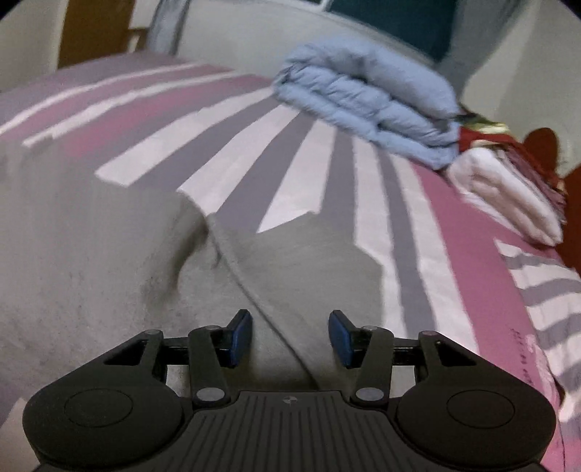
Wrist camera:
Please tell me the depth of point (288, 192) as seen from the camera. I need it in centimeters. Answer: About 31.5 centimeters from the camera.
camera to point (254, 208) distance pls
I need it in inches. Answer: About 10.7 inches from the camera.
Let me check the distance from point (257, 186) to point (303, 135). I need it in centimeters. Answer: Somewhere around 24.1 centimeters.
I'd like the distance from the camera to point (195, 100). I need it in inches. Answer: Roughly 18.5 inches from the viewpoint.
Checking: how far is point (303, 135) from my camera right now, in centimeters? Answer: It's roughly 48.7 centimeters from the lens.
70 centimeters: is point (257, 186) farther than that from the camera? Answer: Nope.
